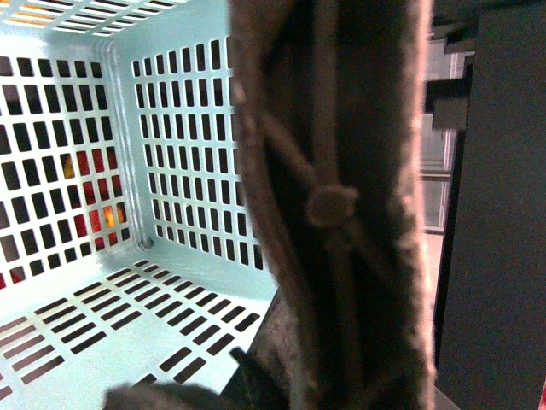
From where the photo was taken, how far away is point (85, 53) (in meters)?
0.29

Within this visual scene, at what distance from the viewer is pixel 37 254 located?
0.29m

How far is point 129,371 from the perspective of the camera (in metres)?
0.23

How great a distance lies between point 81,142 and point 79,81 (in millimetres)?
51

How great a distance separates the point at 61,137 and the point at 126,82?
0.239 ft

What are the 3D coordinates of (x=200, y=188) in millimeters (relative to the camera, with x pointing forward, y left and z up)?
(306, 65, 19)

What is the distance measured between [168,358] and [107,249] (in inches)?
5.77

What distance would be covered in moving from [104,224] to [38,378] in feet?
0.47

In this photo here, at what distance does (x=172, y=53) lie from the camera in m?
0.27

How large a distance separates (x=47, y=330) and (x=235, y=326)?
0.15 meters

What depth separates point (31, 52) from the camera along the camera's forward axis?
25.7cm

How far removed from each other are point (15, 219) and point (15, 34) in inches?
5.51

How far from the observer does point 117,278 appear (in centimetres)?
32.0

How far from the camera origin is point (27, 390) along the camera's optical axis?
0.715 feet

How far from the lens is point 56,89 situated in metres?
0.28

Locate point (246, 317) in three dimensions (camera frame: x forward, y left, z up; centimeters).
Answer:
(27.1, 2.0, -8.6)

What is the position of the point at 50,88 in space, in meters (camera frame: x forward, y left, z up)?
(0.272, 0.179, 0.097)

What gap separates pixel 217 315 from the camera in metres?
0.28
